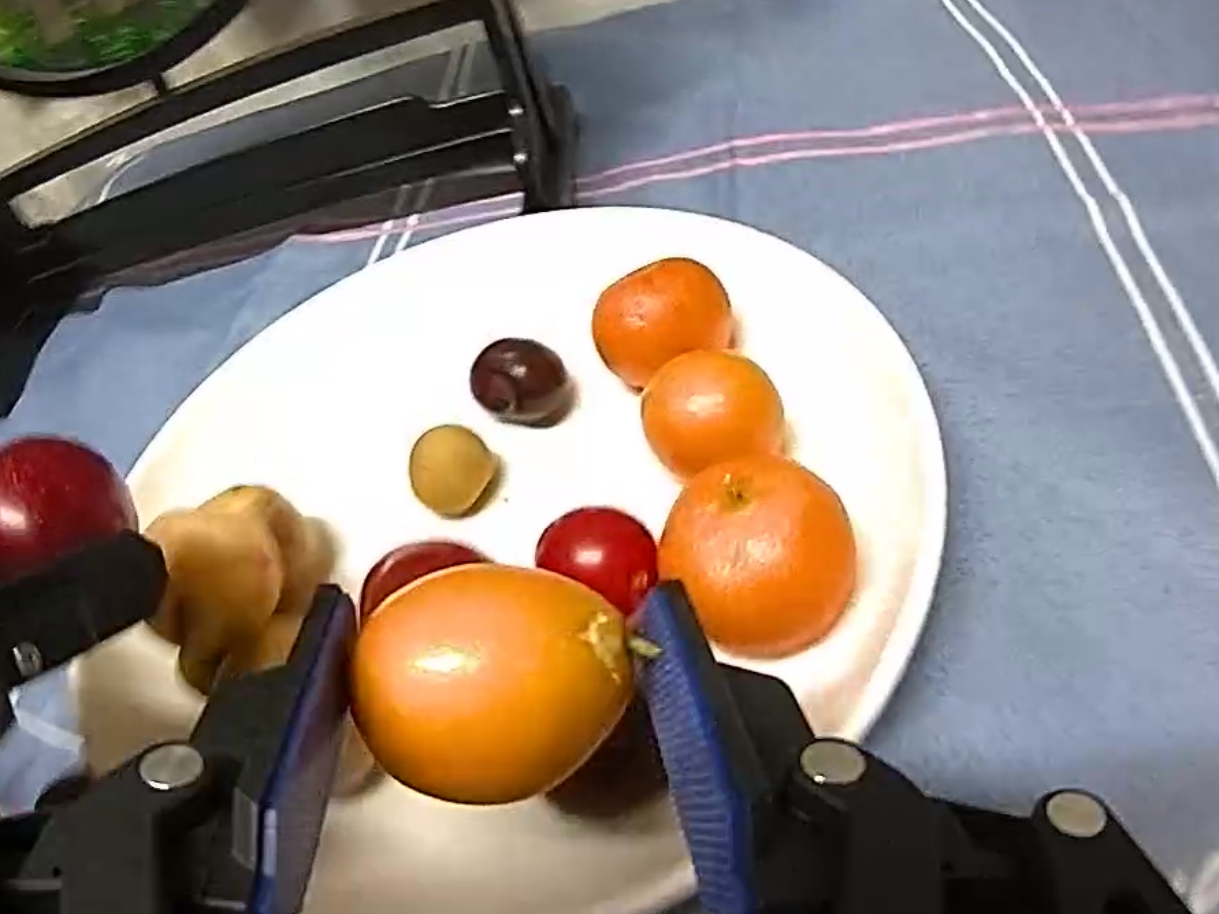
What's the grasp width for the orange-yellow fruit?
It's about 3.7 cm across.
